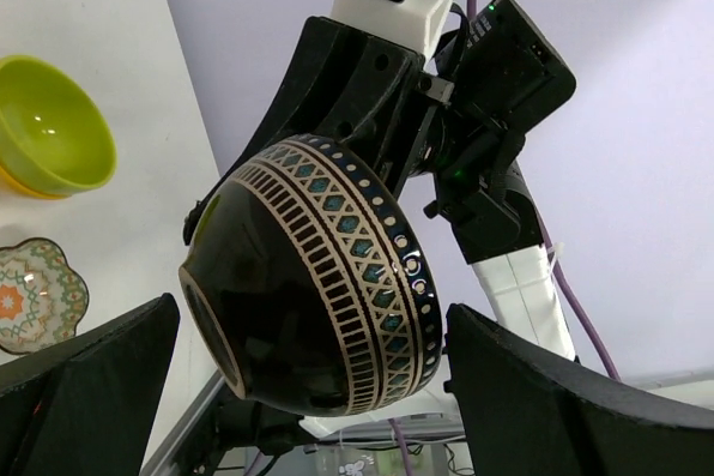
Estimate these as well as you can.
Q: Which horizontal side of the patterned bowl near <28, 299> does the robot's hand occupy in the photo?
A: right
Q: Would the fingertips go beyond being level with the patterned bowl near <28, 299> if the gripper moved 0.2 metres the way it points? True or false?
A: true
